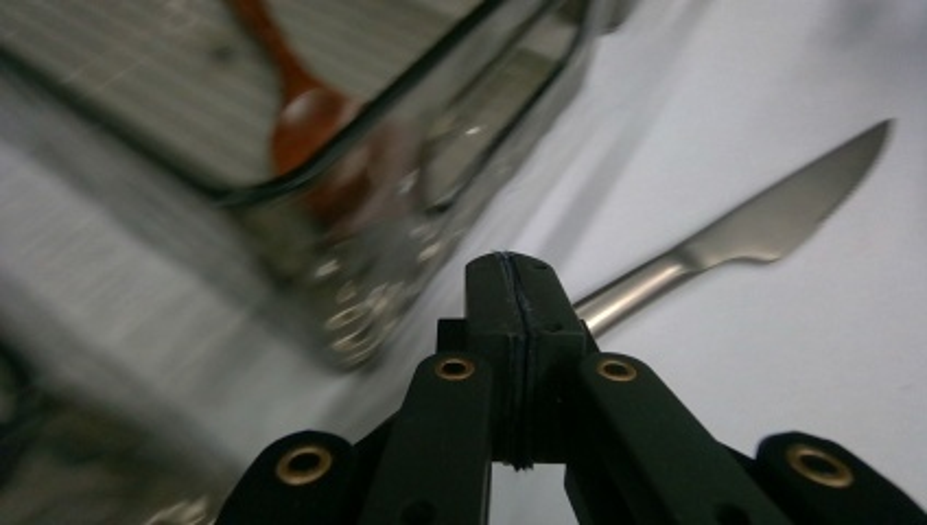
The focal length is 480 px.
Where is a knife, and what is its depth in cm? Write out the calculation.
Position in the image: (755, 235)
Edges: (731, 212), (760, 261)
Size in the image = sqrt((760 - 731)**2 + (261 - 212)**2) = 57 px
Physical size ~ 1.9 cm
Distance from the camera = focal length * physical size / size in the image = 480 * 1.9 / 57 = 16.0 cm
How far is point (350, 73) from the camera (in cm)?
18.9
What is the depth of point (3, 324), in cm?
13.0
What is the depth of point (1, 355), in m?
0.126
